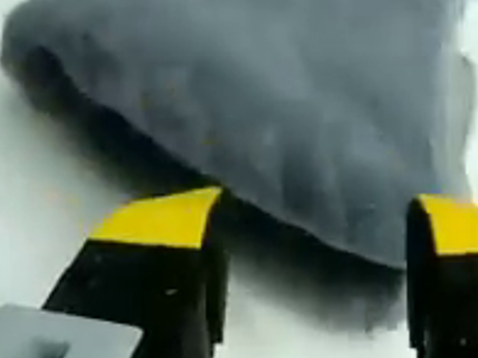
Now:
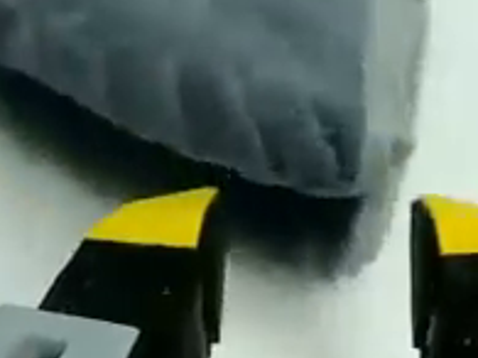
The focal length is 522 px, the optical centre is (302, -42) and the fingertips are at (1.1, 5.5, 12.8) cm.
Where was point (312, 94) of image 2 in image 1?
[387, 165]
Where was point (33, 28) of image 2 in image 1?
[134, 76]
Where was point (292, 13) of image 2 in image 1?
[370, 78]
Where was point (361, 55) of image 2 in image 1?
[428, 129]
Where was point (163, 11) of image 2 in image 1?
[252, 64]
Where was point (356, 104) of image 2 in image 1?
[425, 180]
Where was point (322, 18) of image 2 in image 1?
[395, 86]
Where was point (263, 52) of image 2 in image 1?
[343, 116]
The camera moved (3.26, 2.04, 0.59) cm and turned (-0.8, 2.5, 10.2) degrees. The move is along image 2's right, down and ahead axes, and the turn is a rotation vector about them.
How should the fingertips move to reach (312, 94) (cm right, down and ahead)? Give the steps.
In image 1: (387, 165)
Lens distortion: too large to triangulate
Depth by eye ≈ 13.3 cm
Right of the camera = (x - centre x) × depth / focal length = (312 - 302) × 13.3 / 522 = 0.3 cm
Down from the camera = (y - centre y) × depth / focal length = (94 - (-42)) × 13.3 / 522 = 3.5 cm
Offset = (right, down, depth) - fingertips = (0.3, 3.5, 13.3) - (1.1, 5.5, 12.8) = (-0.8, -2.0, 0.5) cm
Between the fingers? no
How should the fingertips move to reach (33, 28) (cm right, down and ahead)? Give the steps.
In image 1: (134, 76)
Lens distortion: too large to triangulate
Depth by eye ≈ 13.3 cm
Right of the camera ≈ -7.6 cm
Down from the camera ≈ 2.0 cm
Offset = (right, down, depth) - fingertips = (-7.6, 2.0, 13.3) - (1.1, 5.5, 12.8) = (-8.7, -3.5, 0.5) cm
Between the fingers? no
